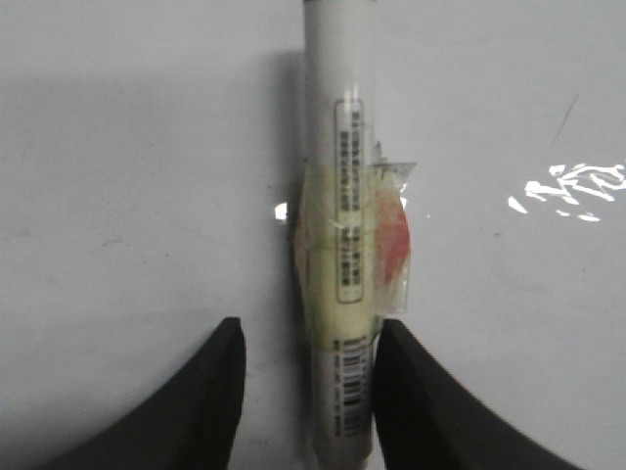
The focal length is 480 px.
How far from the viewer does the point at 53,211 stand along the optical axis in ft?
0.379

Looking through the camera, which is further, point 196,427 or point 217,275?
point 217,275

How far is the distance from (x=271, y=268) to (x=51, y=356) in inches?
2.24

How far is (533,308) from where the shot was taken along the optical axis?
14.0cm

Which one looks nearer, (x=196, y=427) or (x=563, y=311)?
(x=196, y=427)

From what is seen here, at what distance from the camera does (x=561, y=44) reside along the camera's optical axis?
135 millimetres

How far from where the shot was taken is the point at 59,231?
116 mm

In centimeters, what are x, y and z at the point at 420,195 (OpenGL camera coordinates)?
(2.9, 0.5, -13.1)

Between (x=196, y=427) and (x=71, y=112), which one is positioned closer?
(x=196, y=427)

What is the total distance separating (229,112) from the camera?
12.1 cm

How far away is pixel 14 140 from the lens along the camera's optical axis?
11.3 cm

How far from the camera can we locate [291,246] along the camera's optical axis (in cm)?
12.6

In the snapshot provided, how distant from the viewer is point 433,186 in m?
0.131

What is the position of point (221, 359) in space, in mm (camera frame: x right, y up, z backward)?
(-17, -27, -90)

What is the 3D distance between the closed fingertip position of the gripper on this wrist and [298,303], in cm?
1.5

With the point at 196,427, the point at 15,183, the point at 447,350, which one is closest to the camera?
the point at 196,427

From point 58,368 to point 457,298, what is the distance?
10.5 centimetres

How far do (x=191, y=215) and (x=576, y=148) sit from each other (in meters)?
0.108

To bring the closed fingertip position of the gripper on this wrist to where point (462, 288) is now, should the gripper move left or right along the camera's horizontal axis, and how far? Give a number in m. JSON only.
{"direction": "right", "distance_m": 0.042}

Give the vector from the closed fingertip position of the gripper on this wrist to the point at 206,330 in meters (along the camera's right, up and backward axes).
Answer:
(-0.027, 0.003, -0.008)

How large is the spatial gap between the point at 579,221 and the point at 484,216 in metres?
0.030

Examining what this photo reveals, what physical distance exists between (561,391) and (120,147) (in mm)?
141

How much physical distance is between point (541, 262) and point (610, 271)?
0.077ft

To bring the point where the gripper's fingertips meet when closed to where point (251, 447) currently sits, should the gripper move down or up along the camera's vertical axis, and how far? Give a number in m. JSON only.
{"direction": "down", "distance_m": 0.029}

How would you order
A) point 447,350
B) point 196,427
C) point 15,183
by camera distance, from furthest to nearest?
point 447,350, point 15,183, point 196,427

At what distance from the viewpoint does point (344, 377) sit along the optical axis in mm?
103

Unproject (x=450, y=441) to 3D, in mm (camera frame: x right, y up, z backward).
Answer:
(19, -32, -69)
